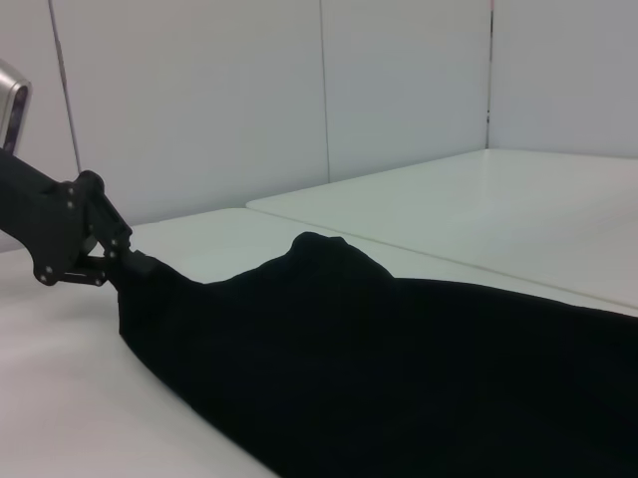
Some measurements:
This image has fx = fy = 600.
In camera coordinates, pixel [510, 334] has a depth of 16.1 in.
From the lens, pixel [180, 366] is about 15.2 in away.
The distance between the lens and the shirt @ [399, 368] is 14.6 in.
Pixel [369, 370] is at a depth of 14.6 in.
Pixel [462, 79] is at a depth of 43.9 in.
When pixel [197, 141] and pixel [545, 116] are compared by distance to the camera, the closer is pixel [197, 141].
